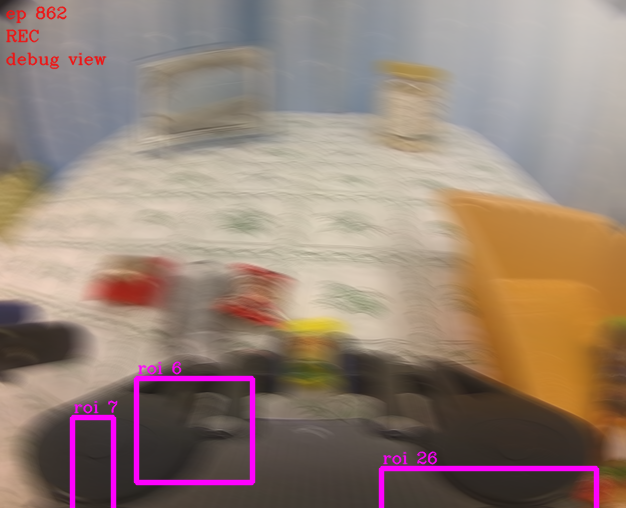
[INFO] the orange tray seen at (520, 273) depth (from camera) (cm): 20
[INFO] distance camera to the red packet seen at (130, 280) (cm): 18
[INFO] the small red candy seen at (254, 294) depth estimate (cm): 18
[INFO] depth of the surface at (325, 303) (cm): 20
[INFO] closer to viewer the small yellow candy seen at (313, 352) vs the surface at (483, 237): small yellow candy seen at (313, 352)
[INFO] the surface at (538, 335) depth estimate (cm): 17
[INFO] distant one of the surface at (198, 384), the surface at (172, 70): surface at (172, 70)
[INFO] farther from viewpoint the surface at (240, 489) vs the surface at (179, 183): surface at (179, 183)
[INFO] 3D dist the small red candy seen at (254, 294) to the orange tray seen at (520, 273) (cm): 21
